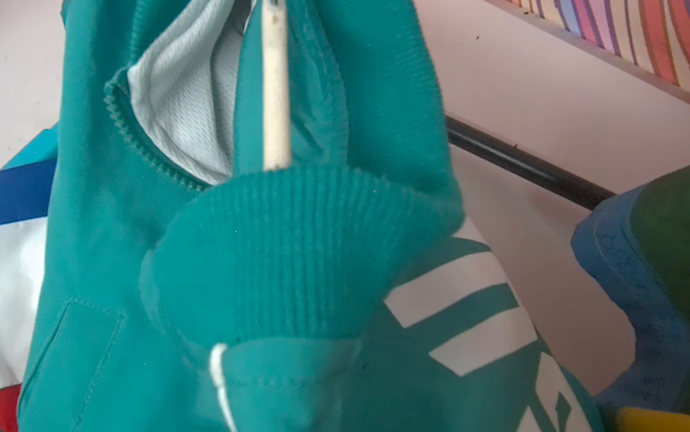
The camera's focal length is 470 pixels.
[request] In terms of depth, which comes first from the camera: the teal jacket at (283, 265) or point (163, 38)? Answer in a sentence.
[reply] It's the teal jacket at (283, 265).
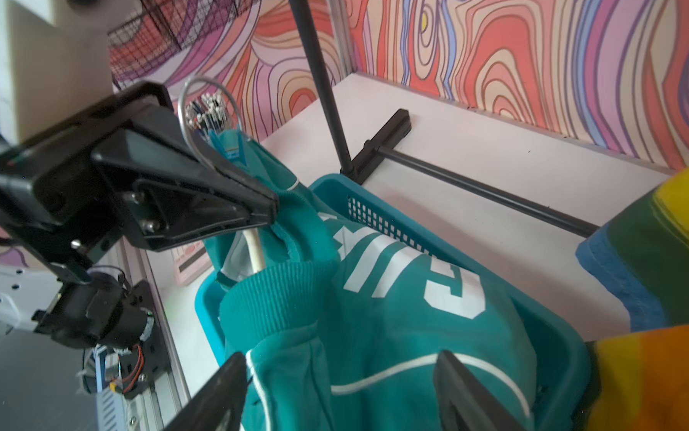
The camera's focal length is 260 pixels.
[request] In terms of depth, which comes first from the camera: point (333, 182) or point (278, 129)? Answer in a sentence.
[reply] It's point (333, 182).
